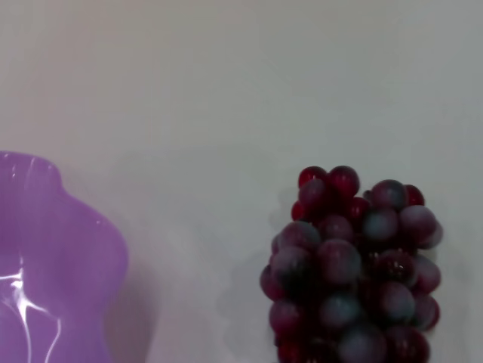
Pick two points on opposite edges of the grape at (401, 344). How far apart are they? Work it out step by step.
Physical size ≈ 1.6 cm
Endpoints: (387, 344), (428, 344)
Size in the image = 428 - 387 = 41 px
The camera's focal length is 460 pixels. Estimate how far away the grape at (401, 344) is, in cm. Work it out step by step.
Distance = focal length * physical size / size in the image = 460 * 1.6 / 41 = 18.0 cm
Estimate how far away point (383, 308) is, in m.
0.193
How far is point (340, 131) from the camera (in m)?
0.319
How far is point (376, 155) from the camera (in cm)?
30.3
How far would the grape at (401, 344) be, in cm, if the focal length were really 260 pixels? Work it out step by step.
Distance = focal length * physical size / size in the image = 260 * 1.6 / 41 = 10.1 cm
